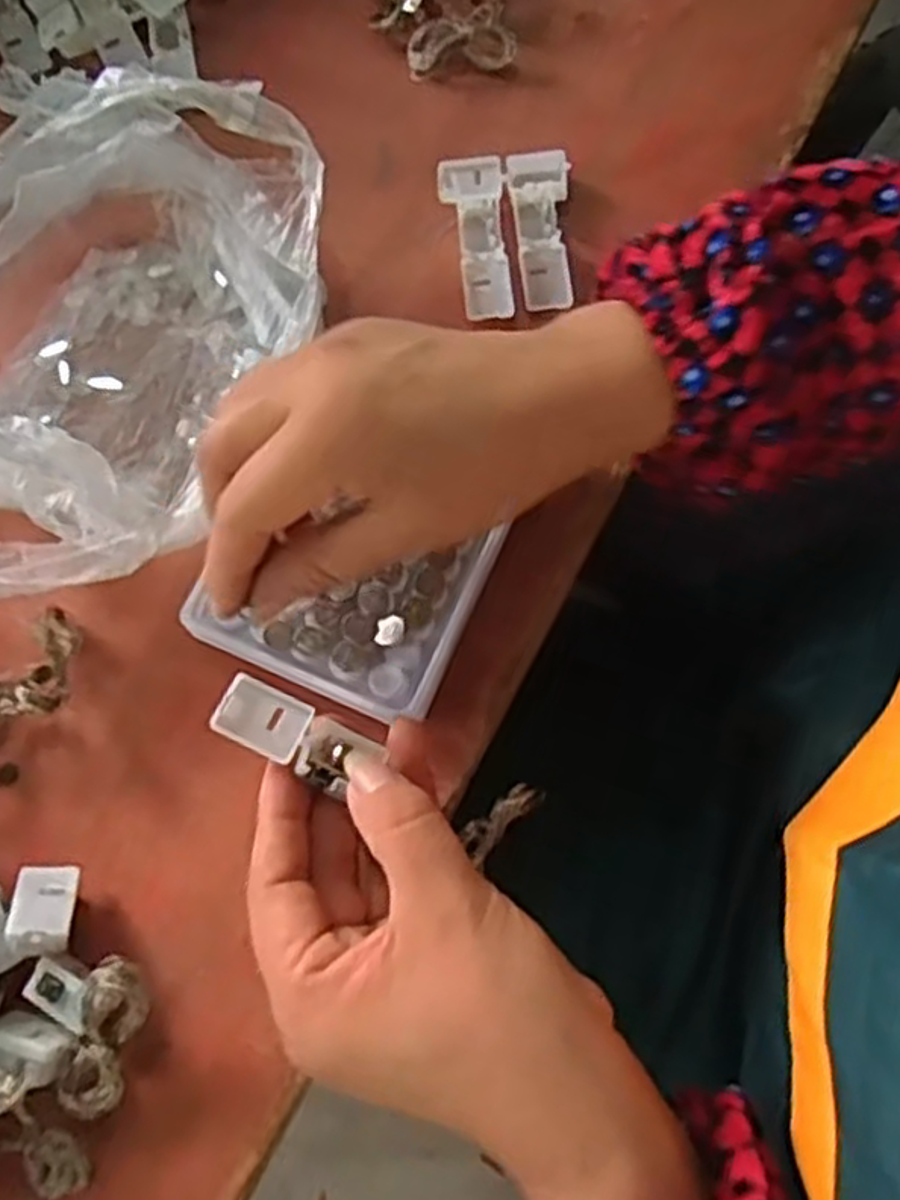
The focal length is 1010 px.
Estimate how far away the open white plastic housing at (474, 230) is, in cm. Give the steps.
Edge pixels: (469, 158), (484, 323)
Real span ≈ 7.1 cm
Span in pixels = √((484 − 469)² + (323 − 158)²) = 166 px
Depth = focal length × real span ÷ span in pixels = 1010 × 7.1 ÷ 166 = 43.2 cm
